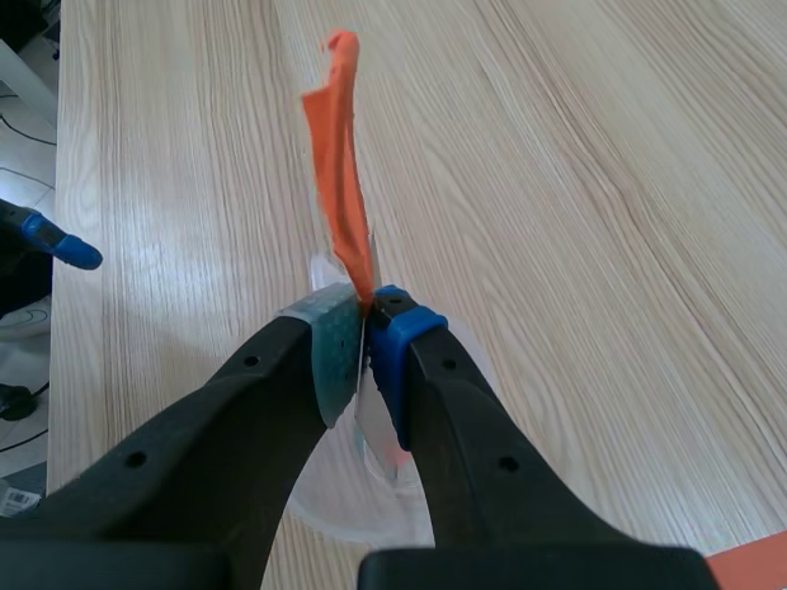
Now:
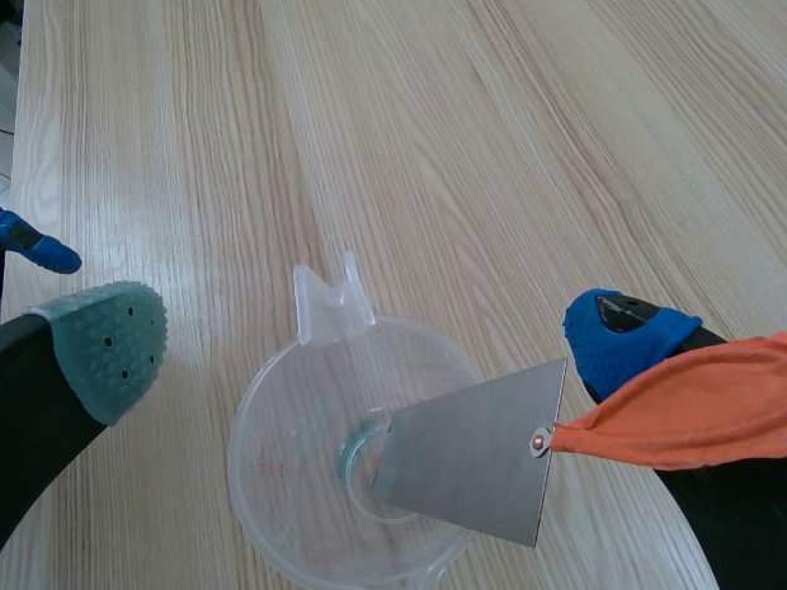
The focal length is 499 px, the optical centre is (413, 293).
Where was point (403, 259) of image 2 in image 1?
[414, 250]
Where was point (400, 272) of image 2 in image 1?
[412, 261]
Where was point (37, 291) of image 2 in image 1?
[82, 286]
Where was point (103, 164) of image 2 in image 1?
[136, 168]
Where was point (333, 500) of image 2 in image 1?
[352, 472]
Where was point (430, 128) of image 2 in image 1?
[439, 125]
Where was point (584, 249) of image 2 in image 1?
[586, 236]
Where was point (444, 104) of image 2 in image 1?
[453, 101]
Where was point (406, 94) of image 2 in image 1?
[416, 93]
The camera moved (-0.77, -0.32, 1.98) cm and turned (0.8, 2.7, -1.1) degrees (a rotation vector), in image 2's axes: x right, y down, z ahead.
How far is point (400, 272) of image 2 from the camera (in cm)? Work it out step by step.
Same point in image 1: (412, 261)
Lens distortion: small
Without the rotation = (412, 261) rotated by (-0.8, -2.7, 1.1) degrees = (389, 268)
Disparity in x = 389 − 400 = -11 px
Pixels from centre = 389 − 413 = -24 px
Depth = (focal length × move right − pixels from centre × move ahead) / disparity = (499 × (-0.77) − (-24) × 1.98) / (-11) = (-384.23 − (-47.52)) / (-11) = -336.71 / (-11) = 30.6 cm
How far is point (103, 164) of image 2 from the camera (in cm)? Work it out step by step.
Same point in image 1: (136, 168)
Lens distortion: small
Without the rotation = (136, 168) rotated by (-0.8, -2.7, 1.1) degrees = (108, 166)
Disparity in x = 108 − 103 = 5 px, too small to triangulate
Depth ≈ 35.3 cm
